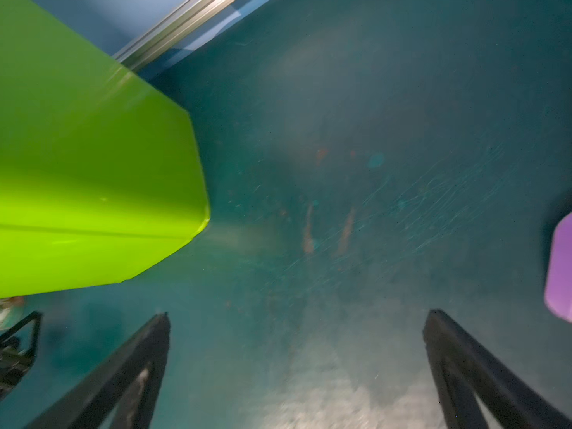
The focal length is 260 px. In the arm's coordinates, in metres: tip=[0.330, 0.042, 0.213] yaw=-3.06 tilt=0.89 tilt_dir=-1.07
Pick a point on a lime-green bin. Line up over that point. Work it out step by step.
Lime-green bin: pixel (64, 197)
Spot straight below the gripper: (375, 290)
Error right in the picture ≈ -0.235 m
Error up in the picture ≈ 0.077 m
Picture right, in the arm's axes = (cos(yaw), sin(yaw)) = (cos(-3.06), sin(-3.06)) = (-0.997, -0.082)
Picture up, in the arm's axes = (-sin(yaw), cos(yaw)) = (0.082, -0.997)
Move = error right · picture right + error up · picture up = -0.235 · (-0.997, -0.082) + 0.077 · (0.082, -0.997) = (0.241, -0.057) m
Target = tip + move = (0.330, 0.042) + (0.241, -0.057) = (0.571, -0.015) m
Length of the move = √(0.241² + (-0.057)²) = 0.248 m
Lined up already (within 0.02 m)? 0.248 ≥ 0.02, so no
